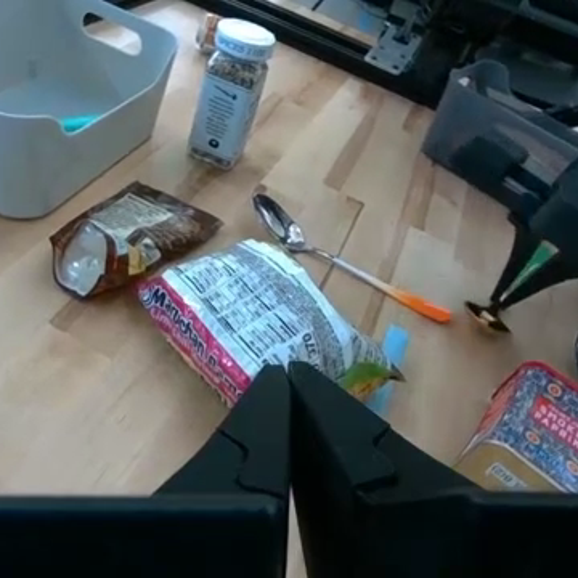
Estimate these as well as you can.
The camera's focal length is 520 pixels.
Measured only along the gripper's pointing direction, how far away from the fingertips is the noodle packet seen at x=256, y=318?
14.8 centimeters
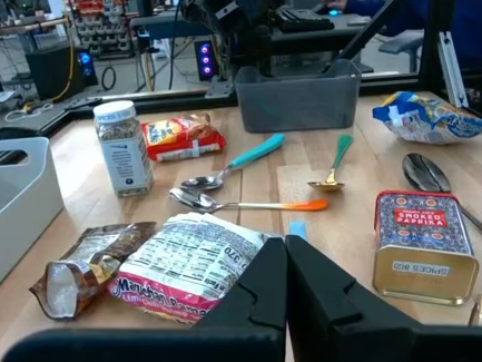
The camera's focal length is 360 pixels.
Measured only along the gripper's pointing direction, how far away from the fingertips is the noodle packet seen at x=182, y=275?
11.0 centimeters
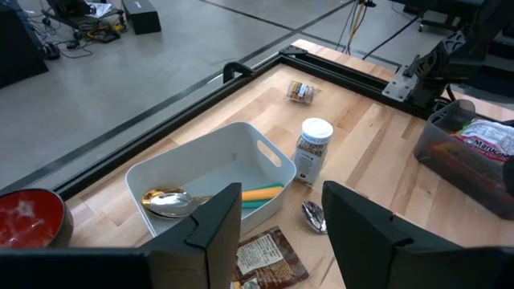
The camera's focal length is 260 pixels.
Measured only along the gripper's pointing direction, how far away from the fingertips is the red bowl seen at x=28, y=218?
17.3 centimeters
